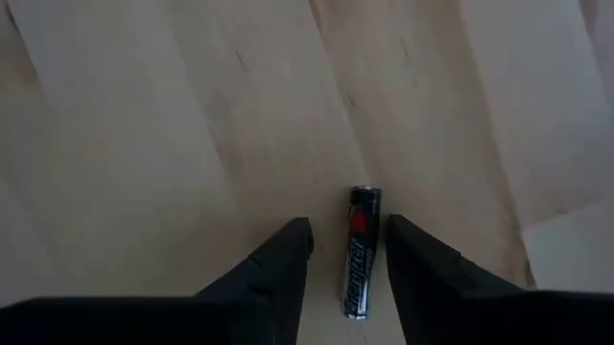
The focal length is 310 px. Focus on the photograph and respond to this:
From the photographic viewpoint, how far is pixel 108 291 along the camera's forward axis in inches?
3.61

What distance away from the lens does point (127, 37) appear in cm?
8.6

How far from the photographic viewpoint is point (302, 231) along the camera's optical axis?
0.088 m

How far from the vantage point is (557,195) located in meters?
0.097

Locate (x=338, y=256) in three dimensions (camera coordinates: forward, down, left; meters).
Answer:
(0.095, 0.025, -0.009)

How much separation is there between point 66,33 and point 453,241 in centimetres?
12.8

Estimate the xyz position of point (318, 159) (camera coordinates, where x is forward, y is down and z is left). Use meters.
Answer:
(0.092, -0.004, -0.003)

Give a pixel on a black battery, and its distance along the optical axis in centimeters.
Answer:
(362, 251), 9.1 centimeters

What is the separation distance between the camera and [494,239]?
0.097 m

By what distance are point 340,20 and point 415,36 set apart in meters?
0.023

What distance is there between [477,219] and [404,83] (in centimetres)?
4.8

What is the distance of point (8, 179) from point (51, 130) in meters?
0.019

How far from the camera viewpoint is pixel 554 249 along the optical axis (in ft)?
0.324

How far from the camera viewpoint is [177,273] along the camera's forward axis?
0.303ft

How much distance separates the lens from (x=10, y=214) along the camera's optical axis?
0.088 meters
